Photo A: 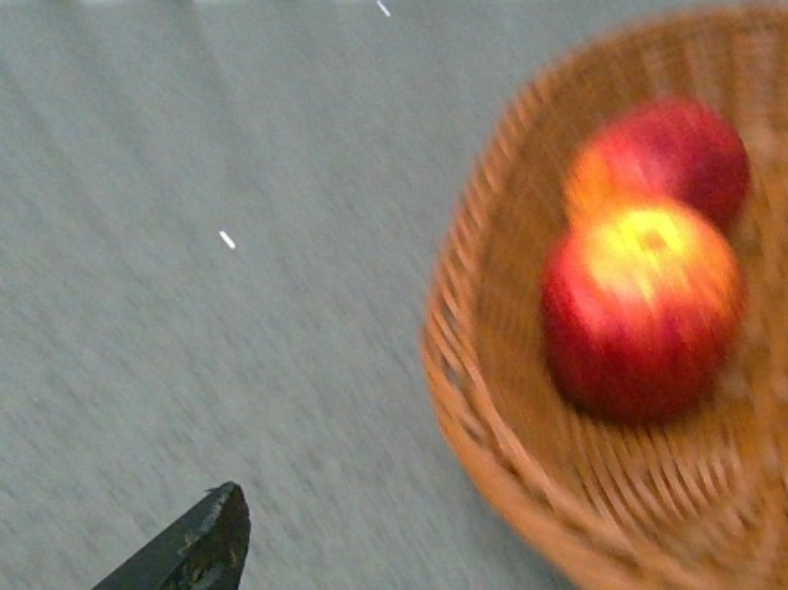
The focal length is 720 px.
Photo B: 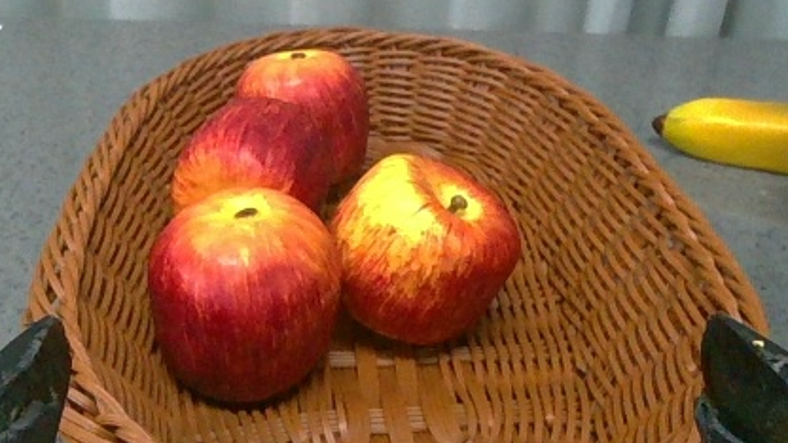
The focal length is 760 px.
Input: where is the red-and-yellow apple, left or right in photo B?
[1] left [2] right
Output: 1
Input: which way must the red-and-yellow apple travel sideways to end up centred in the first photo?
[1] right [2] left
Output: 2
